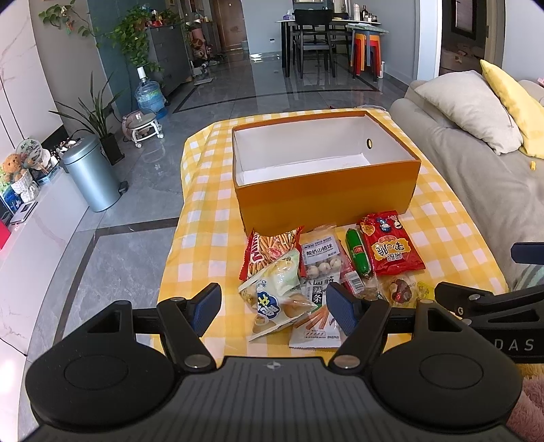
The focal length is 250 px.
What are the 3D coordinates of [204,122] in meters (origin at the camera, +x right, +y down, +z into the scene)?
(-0.562, -0.847, 1.883)

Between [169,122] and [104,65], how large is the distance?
91.7 cm

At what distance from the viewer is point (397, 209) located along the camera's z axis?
41.5 cm

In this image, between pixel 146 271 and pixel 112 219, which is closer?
pixel 146 271

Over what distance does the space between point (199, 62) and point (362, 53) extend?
296.8 cm

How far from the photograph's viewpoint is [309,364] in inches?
2.34

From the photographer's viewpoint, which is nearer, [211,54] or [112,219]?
[112,219]

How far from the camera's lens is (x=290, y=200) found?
0.366 meters

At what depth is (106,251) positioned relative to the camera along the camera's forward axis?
3.302 feet

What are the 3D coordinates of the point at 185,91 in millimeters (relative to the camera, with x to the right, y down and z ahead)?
(-1140, -1744, 2784)

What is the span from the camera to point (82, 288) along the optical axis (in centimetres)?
86.7

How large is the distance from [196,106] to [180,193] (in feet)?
4.874

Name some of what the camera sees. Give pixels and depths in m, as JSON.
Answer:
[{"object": "metal bin", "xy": [90, 177], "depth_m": 1.081}, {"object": "green sausage", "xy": [357, 252], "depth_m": 0.360}, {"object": "empty orange box", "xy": [326, 190], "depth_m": 0.362}, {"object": "blue label", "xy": [277, 292], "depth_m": 0.289}, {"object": "red stick-snack bag", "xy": [269, 248], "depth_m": 0.347}]

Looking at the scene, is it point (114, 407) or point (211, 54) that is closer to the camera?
point (114, 407)

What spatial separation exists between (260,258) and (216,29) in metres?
6.025

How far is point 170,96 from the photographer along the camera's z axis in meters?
2.740

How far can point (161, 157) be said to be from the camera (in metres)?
1.545

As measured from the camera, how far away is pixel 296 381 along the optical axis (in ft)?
0.174
